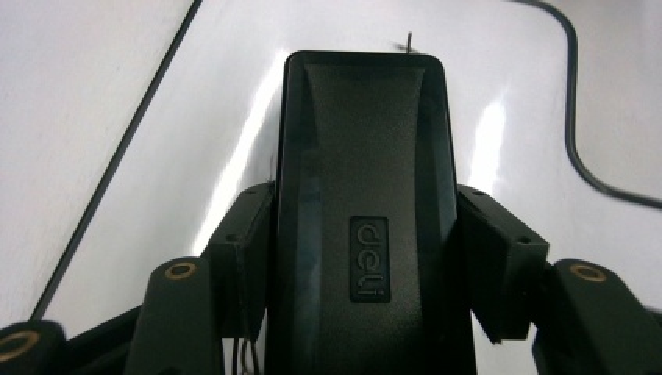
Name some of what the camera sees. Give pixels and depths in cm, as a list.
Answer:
- black eraser [363,211]: 8.0 cm

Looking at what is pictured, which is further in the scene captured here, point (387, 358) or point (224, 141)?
point (224, 141)

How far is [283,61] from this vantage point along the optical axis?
0.462 ft

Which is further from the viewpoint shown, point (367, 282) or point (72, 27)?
point (72, 27)

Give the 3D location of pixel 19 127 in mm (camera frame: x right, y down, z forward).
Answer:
(-124, -24, 134)

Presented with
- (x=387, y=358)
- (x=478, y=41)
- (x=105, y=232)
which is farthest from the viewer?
(x=478, y=41)

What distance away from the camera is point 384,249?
77 mm

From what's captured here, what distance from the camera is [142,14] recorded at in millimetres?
152

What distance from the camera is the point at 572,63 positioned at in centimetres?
14.3

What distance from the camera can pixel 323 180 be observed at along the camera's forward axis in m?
0.082

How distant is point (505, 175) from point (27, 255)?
175 mm

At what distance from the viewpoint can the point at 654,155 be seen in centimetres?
13.3

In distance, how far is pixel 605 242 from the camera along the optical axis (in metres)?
0.119

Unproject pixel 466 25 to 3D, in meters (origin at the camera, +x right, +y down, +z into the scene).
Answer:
(0.059, -0.071, 0.148)

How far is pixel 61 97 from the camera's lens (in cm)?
13.9

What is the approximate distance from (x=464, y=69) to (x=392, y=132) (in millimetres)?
76

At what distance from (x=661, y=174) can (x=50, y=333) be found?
190 mm

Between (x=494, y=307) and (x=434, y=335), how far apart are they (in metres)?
0.014
